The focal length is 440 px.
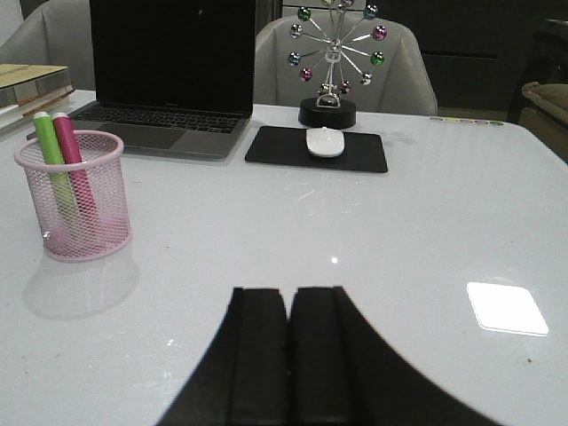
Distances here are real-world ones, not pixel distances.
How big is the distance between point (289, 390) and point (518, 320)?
1.147 feet

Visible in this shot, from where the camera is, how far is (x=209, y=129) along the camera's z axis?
2.367ft

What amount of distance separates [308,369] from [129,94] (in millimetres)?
825

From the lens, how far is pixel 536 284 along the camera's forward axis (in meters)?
0.41

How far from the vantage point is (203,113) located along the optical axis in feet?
2.61

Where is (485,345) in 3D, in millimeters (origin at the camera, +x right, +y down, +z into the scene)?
(158, 110, 341)

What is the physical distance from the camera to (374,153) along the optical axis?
2.226ft

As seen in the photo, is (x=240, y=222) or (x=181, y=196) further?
(x=181, y=196)

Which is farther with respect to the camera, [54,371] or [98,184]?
[98,184]

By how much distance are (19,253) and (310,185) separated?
0.33 meters

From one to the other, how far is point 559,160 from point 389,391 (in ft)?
2.47

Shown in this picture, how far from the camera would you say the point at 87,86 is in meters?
1.20

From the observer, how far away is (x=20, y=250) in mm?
423

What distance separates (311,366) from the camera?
8.7 cm

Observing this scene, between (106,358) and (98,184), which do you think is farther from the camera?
(98,184)

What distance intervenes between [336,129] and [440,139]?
0.18 metres

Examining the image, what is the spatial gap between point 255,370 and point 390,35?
1.03m

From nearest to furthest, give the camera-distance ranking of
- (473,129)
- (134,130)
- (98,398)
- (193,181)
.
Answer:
(98,398), (193,181), (134,130), (473,129)

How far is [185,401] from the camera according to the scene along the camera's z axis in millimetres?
73

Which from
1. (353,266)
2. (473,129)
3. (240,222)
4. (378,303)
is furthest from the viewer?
(473,129)

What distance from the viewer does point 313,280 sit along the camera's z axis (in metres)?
0.40

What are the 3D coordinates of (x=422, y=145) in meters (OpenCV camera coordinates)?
(0.233, -0.093, 0.720)

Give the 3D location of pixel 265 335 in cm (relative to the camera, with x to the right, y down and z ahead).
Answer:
(-0.3, 2.9, 9.7)
